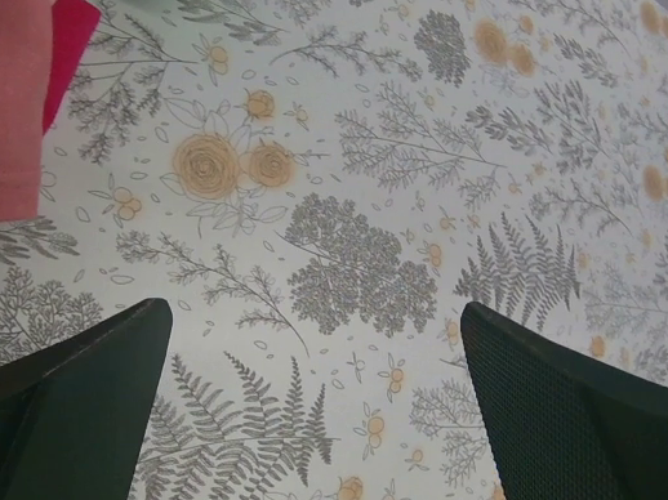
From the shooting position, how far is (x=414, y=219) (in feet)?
1.22

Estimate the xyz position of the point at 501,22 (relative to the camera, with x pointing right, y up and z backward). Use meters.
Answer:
(0.148, 0.202, -0.451)

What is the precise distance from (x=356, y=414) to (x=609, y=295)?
30.3cm

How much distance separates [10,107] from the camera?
0.18m

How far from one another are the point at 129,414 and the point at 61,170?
17.9 cm

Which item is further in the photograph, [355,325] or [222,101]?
[355,325]

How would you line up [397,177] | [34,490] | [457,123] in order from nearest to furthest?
[34,490] < [397,177] < [457,123]

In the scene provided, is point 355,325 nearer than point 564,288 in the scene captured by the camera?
Yes

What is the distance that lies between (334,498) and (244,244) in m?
0.17

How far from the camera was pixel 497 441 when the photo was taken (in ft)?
0.40

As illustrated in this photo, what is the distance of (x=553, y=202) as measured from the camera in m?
0.46

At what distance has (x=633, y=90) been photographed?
557mm

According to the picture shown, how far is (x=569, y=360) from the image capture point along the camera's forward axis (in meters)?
0.10

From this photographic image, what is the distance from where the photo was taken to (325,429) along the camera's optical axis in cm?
31.5

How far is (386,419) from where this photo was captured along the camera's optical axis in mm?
339

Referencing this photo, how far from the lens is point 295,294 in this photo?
31.4cm

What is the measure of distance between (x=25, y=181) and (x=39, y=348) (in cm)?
9.5

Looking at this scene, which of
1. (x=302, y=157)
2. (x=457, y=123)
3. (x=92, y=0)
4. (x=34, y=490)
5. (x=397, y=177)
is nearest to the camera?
(x=34, y=490)

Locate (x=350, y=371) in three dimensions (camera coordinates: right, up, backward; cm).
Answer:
(1.0, -7.9, -32.9)

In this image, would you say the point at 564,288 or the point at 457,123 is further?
the point at 564,288

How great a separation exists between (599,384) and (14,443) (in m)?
0.10

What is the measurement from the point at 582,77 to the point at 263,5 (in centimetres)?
34.4

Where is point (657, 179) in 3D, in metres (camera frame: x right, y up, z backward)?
(0.353, 0.077, -0.560)
